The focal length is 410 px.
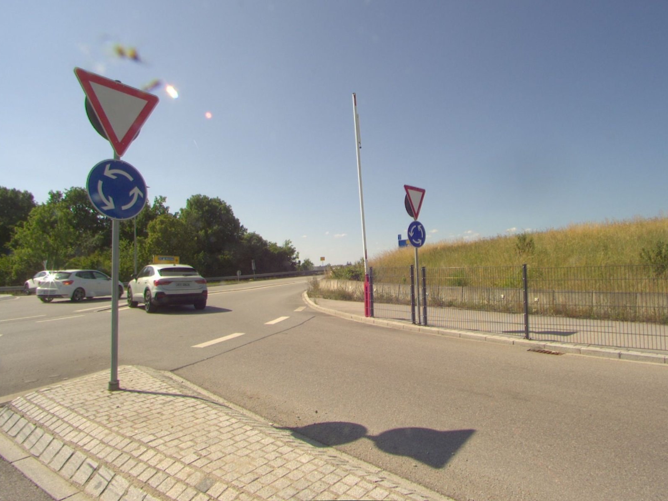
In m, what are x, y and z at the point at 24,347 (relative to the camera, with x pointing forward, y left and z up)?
(7.52, 5.53, -1.67)

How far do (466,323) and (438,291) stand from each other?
4.75 meters

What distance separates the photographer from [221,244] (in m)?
64.8

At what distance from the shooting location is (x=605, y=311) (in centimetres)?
1060

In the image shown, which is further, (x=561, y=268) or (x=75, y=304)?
(x=75, y=304)

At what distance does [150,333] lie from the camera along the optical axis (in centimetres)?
901

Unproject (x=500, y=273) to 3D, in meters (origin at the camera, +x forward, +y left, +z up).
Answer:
(16.92, -7.00, -0.92)

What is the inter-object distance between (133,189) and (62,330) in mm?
7206

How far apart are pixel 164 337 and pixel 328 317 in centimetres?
436

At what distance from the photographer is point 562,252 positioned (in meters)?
17.5

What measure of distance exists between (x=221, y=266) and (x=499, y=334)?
56614 mm

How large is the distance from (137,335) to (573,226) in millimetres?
21546

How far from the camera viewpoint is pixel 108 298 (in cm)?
2063

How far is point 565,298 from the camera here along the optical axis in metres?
11.5

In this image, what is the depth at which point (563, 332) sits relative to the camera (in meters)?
8.45

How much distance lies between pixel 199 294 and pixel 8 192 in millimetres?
60688

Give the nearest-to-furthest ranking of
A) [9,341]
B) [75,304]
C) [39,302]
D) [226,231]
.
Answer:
1. [9,341]
2. [75,304]
3. [39,302]
4. [226,231]

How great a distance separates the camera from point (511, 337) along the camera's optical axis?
7528mm

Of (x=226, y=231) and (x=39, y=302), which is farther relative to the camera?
(x=226, y=231)

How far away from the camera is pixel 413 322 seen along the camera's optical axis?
1019 cm

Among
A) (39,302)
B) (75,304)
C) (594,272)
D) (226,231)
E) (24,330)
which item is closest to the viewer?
(24,330)

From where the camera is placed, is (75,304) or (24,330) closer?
(24,330)

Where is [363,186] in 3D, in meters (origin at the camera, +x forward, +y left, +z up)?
(11.16, -0.80, 1.68)
